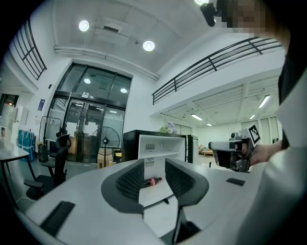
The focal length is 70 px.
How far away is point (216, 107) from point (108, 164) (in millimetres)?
4379

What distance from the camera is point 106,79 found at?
9.665 feet

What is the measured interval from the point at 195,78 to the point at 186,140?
2392 mm

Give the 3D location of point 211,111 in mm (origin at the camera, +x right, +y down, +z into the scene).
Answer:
(2556, -546, 2764)

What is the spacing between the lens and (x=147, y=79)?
399.8cm

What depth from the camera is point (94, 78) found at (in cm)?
257.2

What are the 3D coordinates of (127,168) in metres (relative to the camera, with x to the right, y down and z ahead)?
(-0.033, 0.055, 0.077)

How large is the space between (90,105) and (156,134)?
3.52 meters

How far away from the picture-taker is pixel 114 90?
314.8 cm

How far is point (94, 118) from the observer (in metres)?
2.52

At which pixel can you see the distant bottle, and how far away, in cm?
(151, 181), 49.1 cm

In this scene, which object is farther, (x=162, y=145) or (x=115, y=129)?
(x=115, y=129)

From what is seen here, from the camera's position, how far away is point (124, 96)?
3.39 meters

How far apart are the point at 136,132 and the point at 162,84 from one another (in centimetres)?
387.7

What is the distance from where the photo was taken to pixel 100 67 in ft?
8.79

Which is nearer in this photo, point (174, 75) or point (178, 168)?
point (178, 168)

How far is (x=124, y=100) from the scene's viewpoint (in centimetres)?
336.7

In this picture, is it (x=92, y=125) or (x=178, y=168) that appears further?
(x=92, y=125)

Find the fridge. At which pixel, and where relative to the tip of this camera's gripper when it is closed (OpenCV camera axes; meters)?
(161,145), offset (0.051, 0.158, 0.552)
